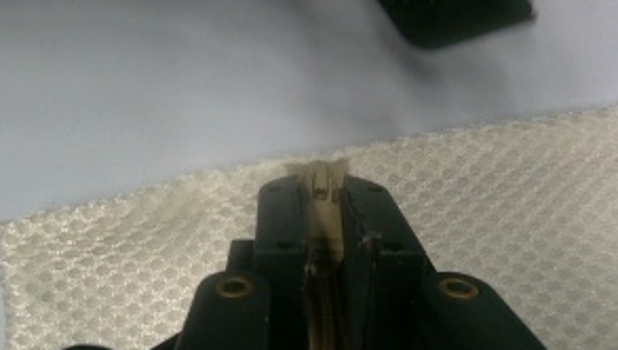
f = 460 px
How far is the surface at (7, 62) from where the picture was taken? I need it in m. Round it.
The depth is 0.13 m.

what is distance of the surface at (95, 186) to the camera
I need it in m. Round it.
Estimated at 0.12 m.

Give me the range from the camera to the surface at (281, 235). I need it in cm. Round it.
Its depth is about 8 cm.

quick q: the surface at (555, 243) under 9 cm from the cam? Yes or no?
No.

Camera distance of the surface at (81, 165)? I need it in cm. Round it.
12 cm.

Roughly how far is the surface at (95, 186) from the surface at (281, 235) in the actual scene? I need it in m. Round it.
roughly 0.07 m

